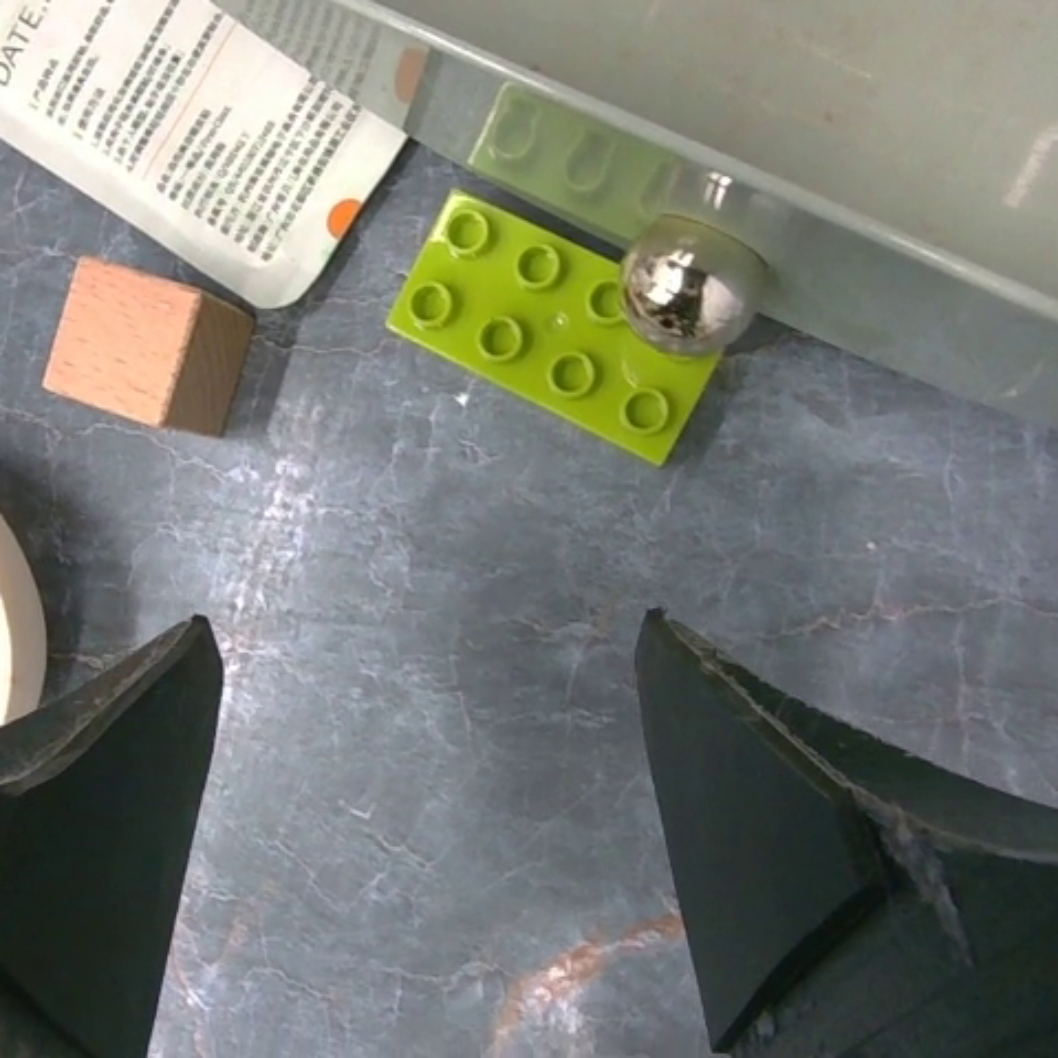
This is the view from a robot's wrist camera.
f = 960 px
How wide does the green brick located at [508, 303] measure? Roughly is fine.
Roughly 3 centimetres.

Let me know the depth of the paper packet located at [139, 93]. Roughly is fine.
22 centimetres from the camera.

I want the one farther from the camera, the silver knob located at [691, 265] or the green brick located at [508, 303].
That's the green brick.

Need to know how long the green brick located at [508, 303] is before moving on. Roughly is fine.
Around 6 centimetres, longest side.

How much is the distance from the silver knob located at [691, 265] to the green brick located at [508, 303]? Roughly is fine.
About 5 centimetres.

